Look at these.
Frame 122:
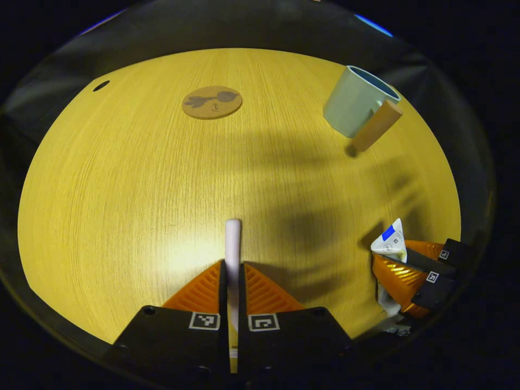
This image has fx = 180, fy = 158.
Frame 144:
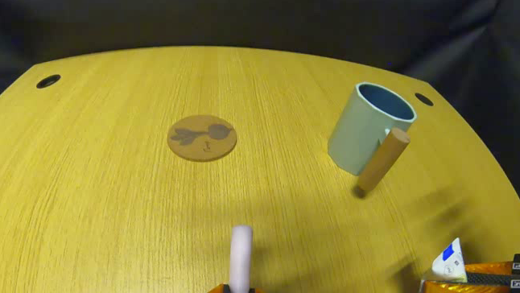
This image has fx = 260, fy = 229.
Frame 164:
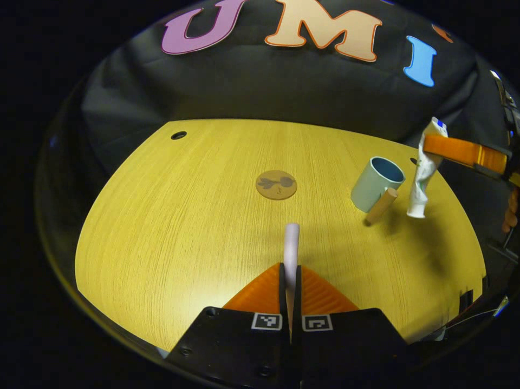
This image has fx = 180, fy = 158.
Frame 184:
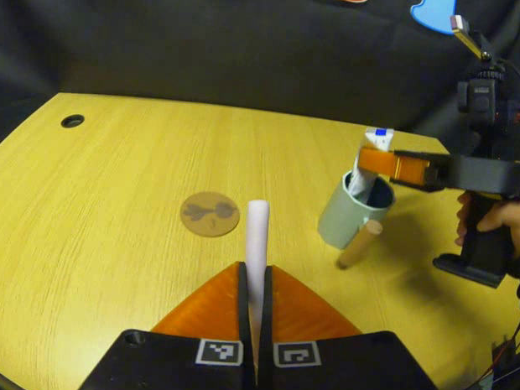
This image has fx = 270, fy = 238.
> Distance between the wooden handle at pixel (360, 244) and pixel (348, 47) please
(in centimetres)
approx. 51.0 cm
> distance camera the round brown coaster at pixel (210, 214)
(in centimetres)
approx. 39.2 cm
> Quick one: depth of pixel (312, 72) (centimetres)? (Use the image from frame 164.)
approx. 41.3 cm
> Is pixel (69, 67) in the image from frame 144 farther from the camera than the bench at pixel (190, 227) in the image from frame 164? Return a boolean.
true
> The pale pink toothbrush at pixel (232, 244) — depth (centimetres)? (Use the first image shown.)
approx. 13.7 cm
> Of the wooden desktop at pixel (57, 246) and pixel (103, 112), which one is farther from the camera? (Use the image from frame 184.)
pixel (103, 112)
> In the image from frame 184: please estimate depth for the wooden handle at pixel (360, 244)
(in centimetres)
approx. 31.5 cm
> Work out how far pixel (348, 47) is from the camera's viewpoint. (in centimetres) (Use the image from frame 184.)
approx. 51.9 cm
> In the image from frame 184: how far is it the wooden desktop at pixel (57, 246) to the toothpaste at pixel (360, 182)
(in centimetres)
approx. 41.2 cm
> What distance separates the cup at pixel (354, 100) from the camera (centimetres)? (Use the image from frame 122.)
approx. 15.8 cm
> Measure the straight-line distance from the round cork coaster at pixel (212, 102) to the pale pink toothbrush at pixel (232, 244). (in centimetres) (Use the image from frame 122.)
approx. 19.3 cm
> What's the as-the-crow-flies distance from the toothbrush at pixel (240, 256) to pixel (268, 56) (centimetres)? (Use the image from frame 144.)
approx. 42.5 cm
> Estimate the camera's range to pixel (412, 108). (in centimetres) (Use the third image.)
approx. 42.7 cm
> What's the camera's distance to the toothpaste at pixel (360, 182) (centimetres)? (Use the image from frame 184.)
approx. 33.1 cm
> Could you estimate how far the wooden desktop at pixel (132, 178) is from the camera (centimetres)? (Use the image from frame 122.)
approx. 14.4 cm
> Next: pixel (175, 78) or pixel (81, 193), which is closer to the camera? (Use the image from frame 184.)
pixel (81, 193)
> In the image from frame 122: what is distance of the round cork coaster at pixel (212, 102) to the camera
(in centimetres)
approx. 18.9 cm
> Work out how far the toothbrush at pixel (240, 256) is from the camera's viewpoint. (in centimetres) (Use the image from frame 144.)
approx. 12.4 cm
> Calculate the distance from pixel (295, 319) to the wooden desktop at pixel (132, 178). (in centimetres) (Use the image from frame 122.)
approx. 19.4 cm
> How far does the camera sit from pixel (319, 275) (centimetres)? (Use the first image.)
approx. 14.8 cm
